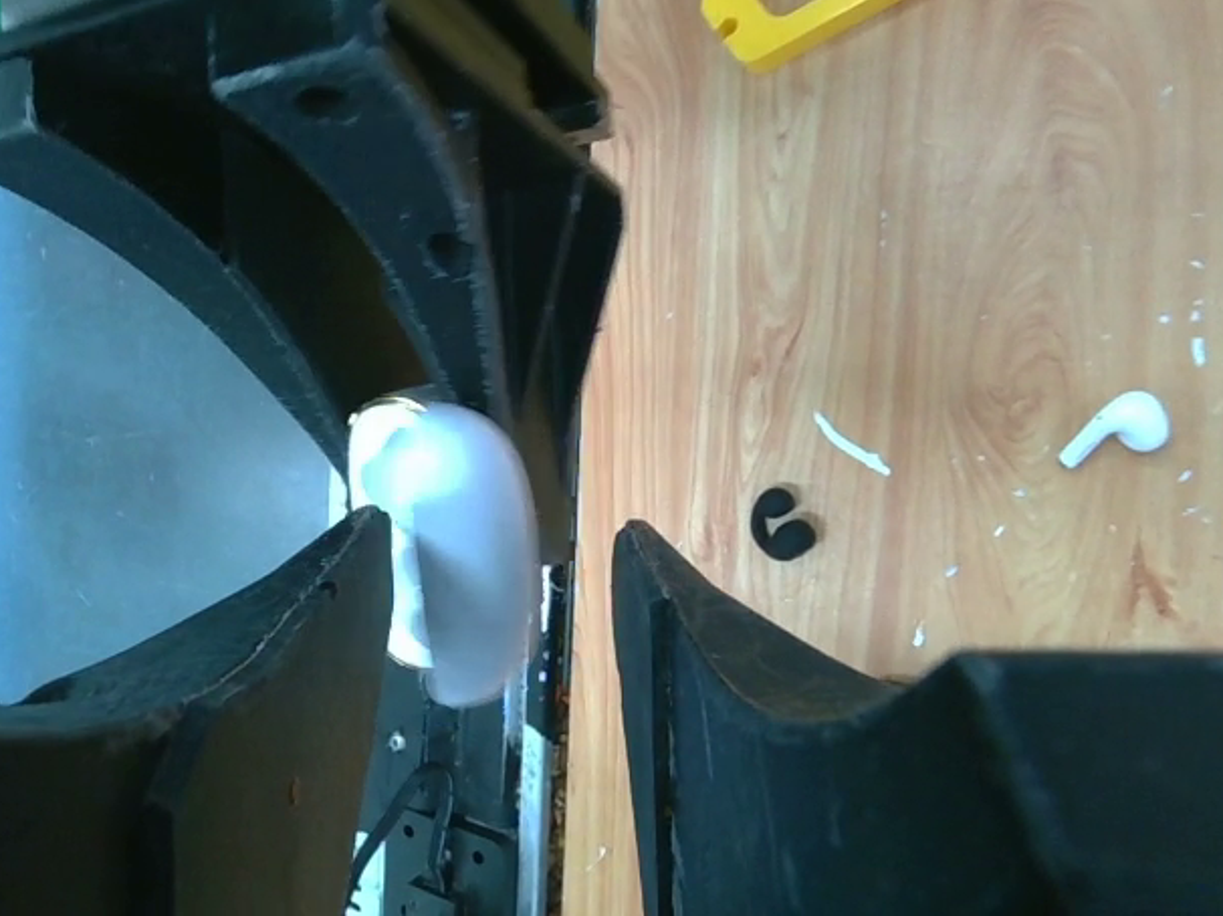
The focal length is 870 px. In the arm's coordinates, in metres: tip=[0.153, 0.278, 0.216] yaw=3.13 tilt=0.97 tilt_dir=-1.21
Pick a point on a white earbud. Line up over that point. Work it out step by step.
White earbud: at (1133, 416)
Going straight down, the gripper lands at: (563, 518)
Gap right in the picture: about 0.111 m
Gap up in the picture: about 0.020 m
Picture right, in the arm's axes = (cos(yaw), sin(yaw)) = (cos(3.13), sin(3.13)) = (-1.000, 0.012)
Picture up, in the arm's axes = (-sin(yaw), cos(yaw)) = (-0.012, -1.000)
Move = gap right * picture right + gap up * picture up = 0.111 * (-1.000, 0.012) + 0.020 * (-0.012, -1.000) = (-0.111, -0.019) m
Goal = tip + move = (0.153, 0.278) + (-0.111, -0.019) = (0.042, 0.259) m
Length of the move = sqrt((-0.111)^2 + (-0.019)^2) = 0.113 m
Already lined up (within 0.02 m)? 0.113 >= 0.02, so no
